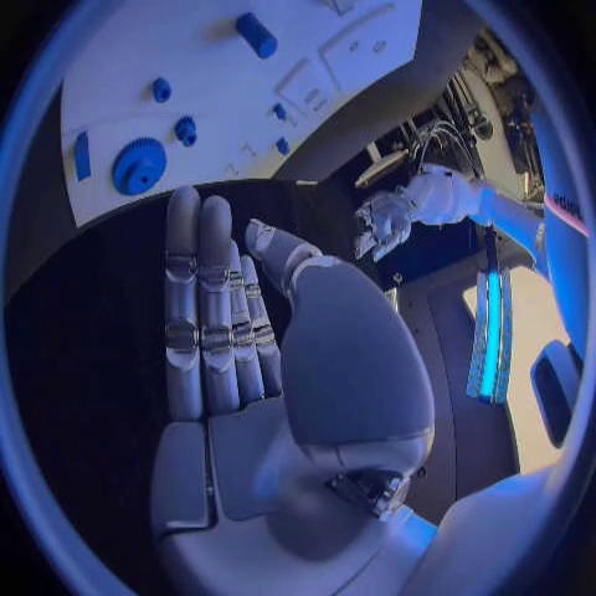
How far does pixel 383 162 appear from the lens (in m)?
1.21

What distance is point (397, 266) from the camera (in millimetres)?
2589

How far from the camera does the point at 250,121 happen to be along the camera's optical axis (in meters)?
0.17

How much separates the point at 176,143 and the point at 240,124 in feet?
0.28

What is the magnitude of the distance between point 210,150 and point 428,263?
3.16 m

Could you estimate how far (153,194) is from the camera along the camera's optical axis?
0.16 metres

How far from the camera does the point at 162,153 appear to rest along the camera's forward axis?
0.379 ft

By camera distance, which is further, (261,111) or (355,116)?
(355,116)

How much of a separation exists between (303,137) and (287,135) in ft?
0.17

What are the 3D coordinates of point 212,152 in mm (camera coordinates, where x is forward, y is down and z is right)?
(180, -158, -110)

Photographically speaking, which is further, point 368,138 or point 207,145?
point 368,138

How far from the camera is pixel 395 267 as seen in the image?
261.6cm

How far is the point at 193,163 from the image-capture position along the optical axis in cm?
17.2

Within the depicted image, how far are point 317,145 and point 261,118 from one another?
22.9 centimetres

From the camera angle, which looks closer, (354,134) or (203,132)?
(203,132)

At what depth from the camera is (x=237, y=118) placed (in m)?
0.15

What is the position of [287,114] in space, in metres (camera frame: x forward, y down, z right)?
(0.198, -0.222, -0.009)
